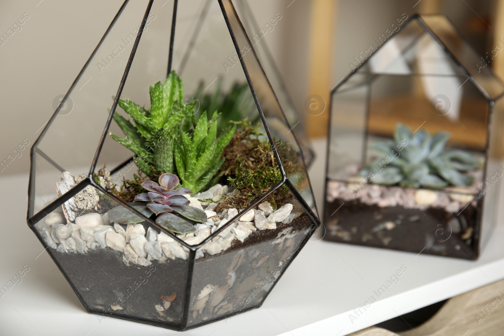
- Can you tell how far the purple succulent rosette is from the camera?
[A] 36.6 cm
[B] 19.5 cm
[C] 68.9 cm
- A
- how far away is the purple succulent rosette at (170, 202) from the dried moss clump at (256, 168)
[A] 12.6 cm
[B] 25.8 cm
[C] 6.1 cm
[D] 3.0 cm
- C
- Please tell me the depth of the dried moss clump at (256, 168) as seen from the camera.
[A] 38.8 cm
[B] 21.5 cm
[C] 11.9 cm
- A
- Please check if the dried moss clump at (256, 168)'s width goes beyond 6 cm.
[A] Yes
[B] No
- B
